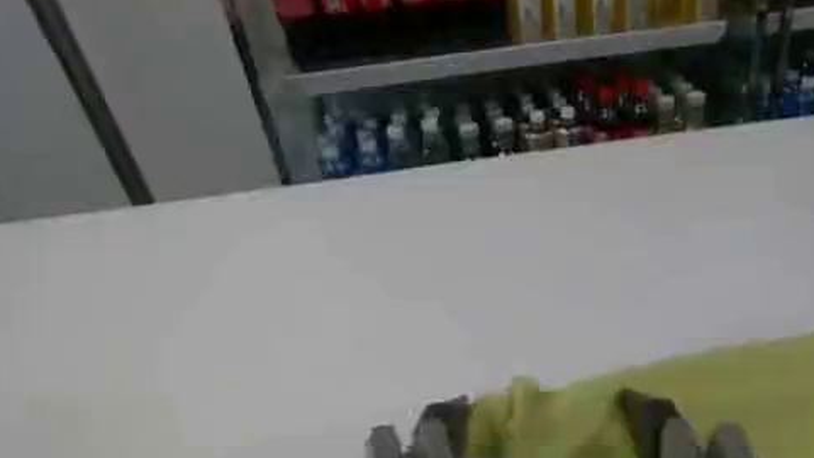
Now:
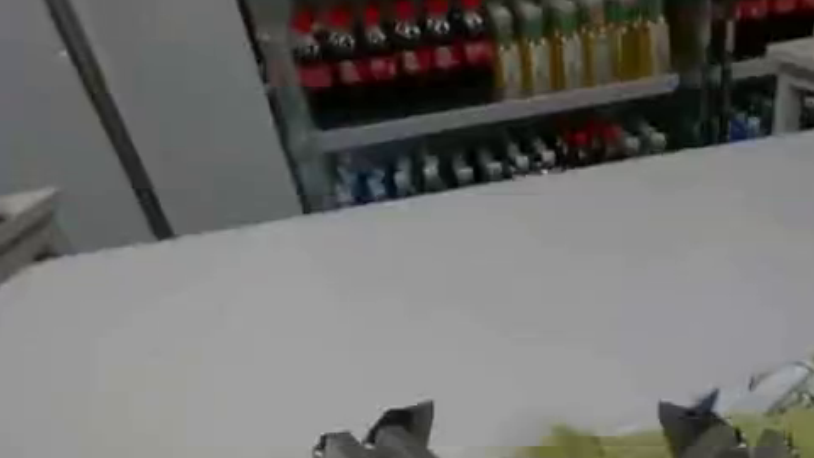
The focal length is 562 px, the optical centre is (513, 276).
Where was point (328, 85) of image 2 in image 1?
[308, 15]
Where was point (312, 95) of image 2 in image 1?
[290, 27]
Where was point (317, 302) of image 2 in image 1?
[225, 348]
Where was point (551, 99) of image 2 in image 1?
[575, 44]
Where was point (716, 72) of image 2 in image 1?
[774, 20]
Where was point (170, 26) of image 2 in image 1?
out of view
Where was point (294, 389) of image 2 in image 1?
out of view
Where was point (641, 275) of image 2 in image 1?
[744, 336]
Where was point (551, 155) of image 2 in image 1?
[571, 111]
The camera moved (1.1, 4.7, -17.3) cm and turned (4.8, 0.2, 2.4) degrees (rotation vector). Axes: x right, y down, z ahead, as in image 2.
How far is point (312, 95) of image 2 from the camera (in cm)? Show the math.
Same point in image 1: (290, 27)
Lens distortion: small
With the camera's turn undone = (290, 27) rotated by (-4.8, -0.2, -2.4) degrees = (286, 90)
Disparity in x = 286 - 312 = -26 px
Pixels from centre = 286 - 513 = -227 px
Depth = (focal length * move right - pixels from centre * move ahead) / disparity = (562 * 1.1 - (-227) * (-17.3)) / (-26) = (618.2 - 3927.1) / (-26) = -3308.9 / (-26) = 127.3 cm
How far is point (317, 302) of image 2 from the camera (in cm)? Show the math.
Same point in image 1: (225, 348)
Lens distortion: small
With the camera's turn undone = (225, 348) rotated by (-4.8, -0.2, -2.4) degrees = (222, 409)
Disparity in y = 409 - 302 = 107 px
Pixels from centre = 409 - 276 = 133 px
Depth = (focal length * move down - pixels from centre * move ahead) / disparity = (562 * 4.7 - 133 * (-17.3)) / 107 = (2641.4 - (-2300.9)) / 107 = 4942.3 / 107 = 46.2 cm
